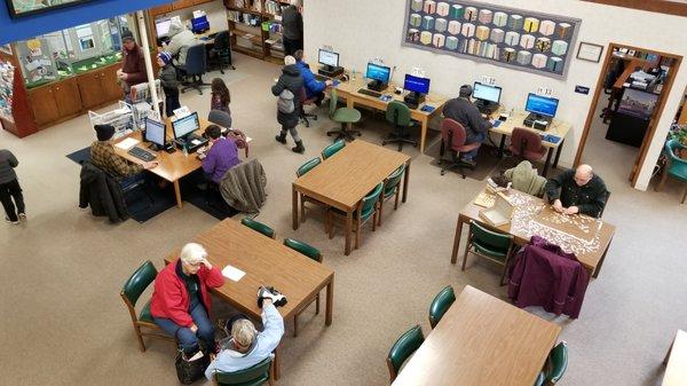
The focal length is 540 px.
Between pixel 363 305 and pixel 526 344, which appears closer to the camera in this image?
pixel 526 344

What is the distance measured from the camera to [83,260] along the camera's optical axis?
600 cm

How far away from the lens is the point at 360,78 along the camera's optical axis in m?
9.25

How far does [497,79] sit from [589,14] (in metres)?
1.53

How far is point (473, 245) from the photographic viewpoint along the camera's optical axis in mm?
5754

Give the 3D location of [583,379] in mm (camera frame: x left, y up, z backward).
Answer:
(-2152, -1675, -4805)

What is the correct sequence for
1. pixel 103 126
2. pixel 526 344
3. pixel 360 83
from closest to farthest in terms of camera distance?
pixel 526 344 → pixel 103 126 → pixel 360 83

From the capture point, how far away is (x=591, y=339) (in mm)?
5215

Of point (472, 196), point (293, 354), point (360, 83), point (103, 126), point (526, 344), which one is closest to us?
point (526, 344)

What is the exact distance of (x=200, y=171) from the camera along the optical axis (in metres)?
7.20

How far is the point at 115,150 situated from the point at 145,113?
1163 millimetres

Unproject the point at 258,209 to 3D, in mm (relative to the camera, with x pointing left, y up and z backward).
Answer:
(1087, -204, -6820)

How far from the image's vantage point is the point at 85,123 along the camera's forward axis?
8.95 meters

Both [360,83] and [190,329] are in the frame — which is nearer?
[190,329]

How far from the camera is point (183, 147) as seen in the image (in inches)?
270

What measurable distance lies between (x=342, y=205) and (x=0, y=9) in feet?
11.4

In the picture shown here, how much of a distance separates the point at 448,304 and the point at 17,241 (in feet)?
16.5

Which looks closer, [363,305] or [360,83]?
[363,305]

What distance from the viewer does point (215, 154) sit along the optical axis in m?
6.41

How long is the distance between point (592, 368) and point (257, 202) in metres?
4.15

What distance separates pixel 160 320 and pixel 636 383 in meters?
4.22

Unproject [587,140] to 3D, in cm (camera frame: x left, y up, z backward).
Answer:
(-409, 88, -895)

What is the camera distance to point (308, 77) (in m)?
8.73
